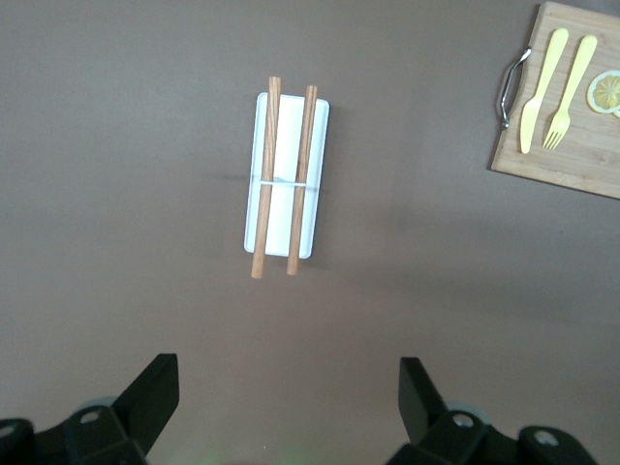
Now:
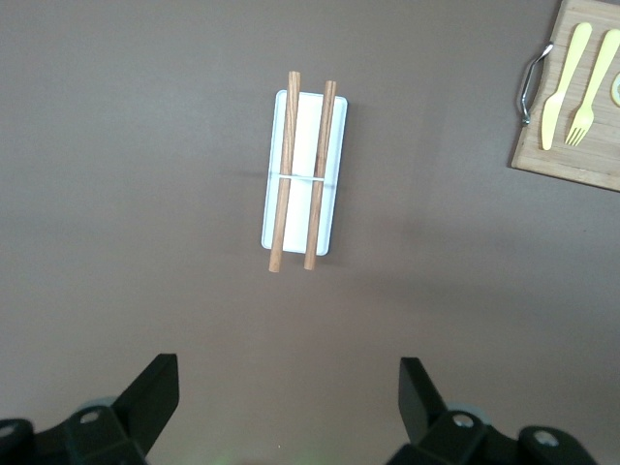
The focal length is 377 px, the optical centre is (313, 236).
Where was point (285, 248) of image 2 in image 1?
[268, 252]
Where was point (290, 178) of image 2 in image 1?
[271, 184]
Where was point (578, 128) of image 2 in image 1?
[555, 132]
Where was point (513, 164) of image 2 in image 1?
[493, 166]
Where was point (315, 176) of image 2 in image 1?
[297, 182]
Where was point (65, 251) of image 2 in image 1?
[42, 256]
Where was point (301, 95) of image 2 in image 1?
[282, 99]
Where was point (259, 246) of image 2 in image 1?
[242, 250]
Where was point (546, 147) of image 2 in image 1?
[525, 151]
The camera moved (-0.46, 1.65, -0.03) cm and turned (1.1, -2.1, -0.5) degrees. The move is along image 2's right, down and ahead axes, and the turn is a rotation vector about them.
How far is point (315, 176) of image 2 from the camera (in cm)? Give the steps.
Match in image 1: (297, 182)
Lens distortion: small
With the camera's turn undone = (297, 182) rotated by (-1.1, 2.1, 0.5) degrees = (311, 189)
Parallax in y = 189 - 176 = 13 px
Pixels from centre = 189 - 236 = -47 px
Depth = (focal length * move down - pixels from centre * move ahead) / parallax = (377 * 1.65 - (-47) * (-0.03)) / 13 = (622.05 - 1.41) / 13 = 620.64 / 13 = 47.7 cm
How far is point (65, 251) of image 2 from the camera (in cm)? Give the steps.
Match in image 1: (42, 256)
Lens distortion: small
With the camera's turn undone = (42, 256) rotated by (-1.1, 2.1, 0.5) degrees = (62, 260)
Parallax in y = 260 - 251 = 9 px, too small to triangulate
Depth ≈ 60.8 cm
